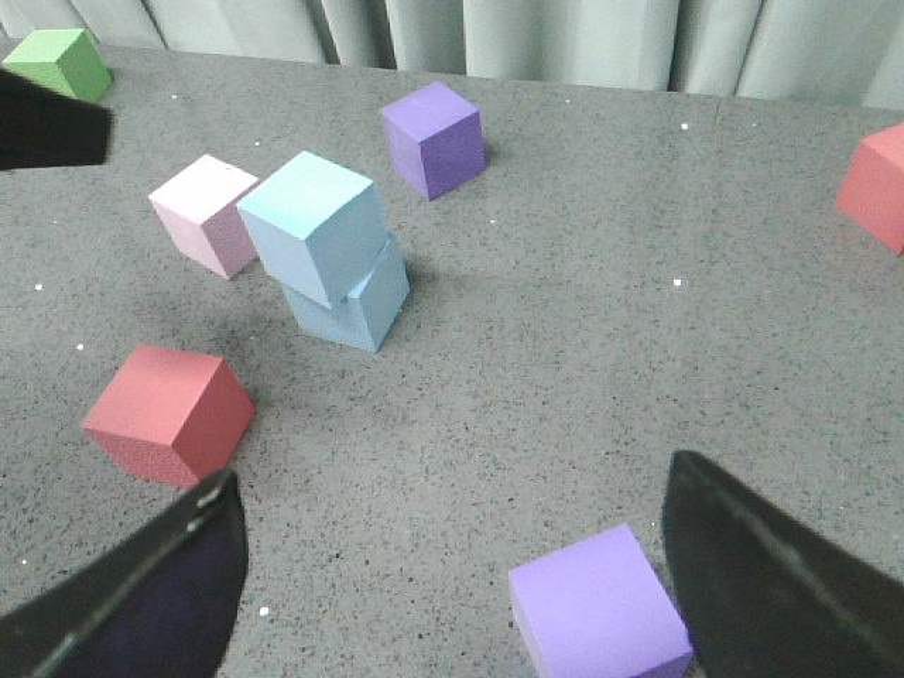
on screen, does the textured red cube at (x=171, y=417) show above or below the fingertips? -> Above
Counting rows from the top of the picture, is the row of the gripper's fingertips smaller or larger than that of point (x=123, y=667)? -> Smaller
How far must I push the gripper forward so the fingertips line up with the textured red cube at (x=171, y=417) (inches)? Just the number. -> 9.8
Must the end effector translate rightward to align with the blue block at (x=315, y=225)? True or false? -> False
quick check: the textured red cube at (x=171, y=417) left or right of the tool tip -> left
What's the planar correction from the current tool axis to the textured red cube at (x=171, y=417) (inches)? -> left by 6.3, then down by 4.6
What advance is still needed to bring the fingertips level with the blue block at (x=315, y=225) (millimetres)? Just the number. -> 287
